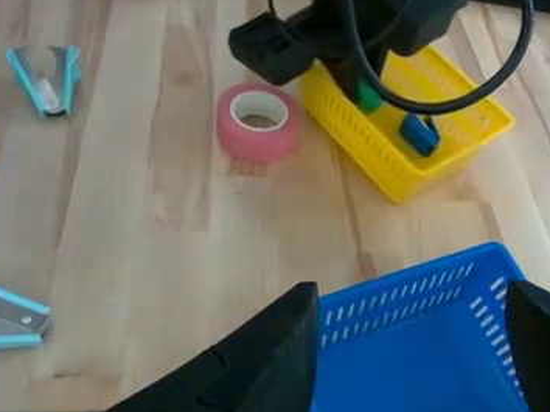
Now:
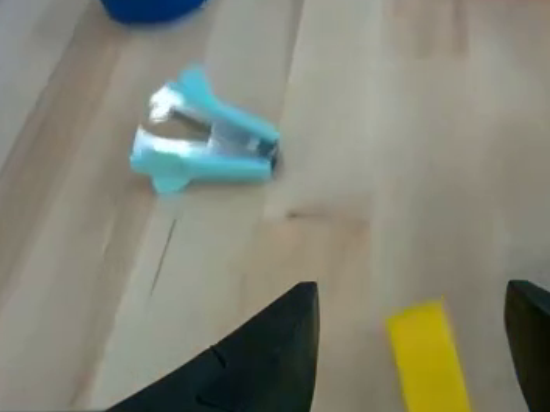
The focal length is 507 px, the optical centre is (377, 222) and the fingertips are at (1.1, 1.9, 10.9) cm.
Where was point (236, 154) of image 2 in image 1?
[11, 331]
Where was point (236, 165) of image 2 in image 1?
[10, 340]
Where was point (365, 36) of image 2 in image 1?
[127, 212]
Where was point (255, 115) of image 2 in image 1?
[28, 298]
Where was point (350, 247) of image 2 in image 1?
[105, 397]
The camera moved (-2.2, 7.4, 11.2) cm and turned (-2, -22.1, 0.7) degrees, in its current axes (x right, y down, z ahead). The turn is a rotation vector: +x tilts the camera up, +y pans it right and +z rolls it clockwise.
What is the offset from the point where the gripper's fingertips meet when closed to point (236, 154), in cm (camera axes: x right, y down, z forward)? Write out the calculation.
In image 1: (11, 331)
Lens distortion: small
With the camera's turn undone = (11, 331) rotated by (2, 22.1, -0.7) degrees = (255, 299)
Parallax in y = 299 - 154 = 145 px
Pixels from centre = 299 - 222 = 77 px
Depth = (focal length * move down - pixels from centre * move ahead) / parallax = (507 * 7.4 - 77 * 11.2) / 145 = (3751.8 - 862.4) / 145 = 2889.4 / 145 = 19.9 cm
Right of the camera = (x - centre x) * depth / focal length = (236 - 377) * 19.9 / 507 = -5.5 cm
Down from the camera = (y - centre y) * depth / focal length = (154 - 222) * 19.9 / 507 = -2.7 cm
From the fingertips = (right, down, depth) - fingertips = (-5.5, -2.7, 19.9) - (1.1, 1.9, 10.9) = (-6.6, -4.6, 9.0) cm
Between the fingers? no
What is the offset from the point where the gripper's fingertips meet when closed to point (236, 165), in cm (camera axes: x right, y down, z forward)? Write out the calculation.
In image 1: (10, 340)
Lens distortion: small
With the camera's turn undone = (10, 340) rotated by (2, 22.1, -0.7) degrees = (255, 306)
Parallax in y = 306 - 165 = 141 px
Pixels from centre = 306 - 222 = 84 px
Depth = (focal length * move down - pixels from centre * move ahead) / parallax = (507 * 7.4 - 84 * 11.2) / 141 = (3751.8 - 940.8) / 141 = 2811 / 141 = 19.9 cm
Right of the camera = (x - centre x) * depth / focal length = (236 - 377) * 19.9 / 507 = -5.5 cm
Down from the camera = (y - centre y) * depth / focal length = (165 - 222) * 19.9 / 507 = -2.2 cm
From the fingertips = (right, down, depth) - fingertips = (-5.5, -2.2, 19.9) - (1.1, 1.9, 10.9) = (-6.6, -4.1, 9.0) cm
Between the fingers? no
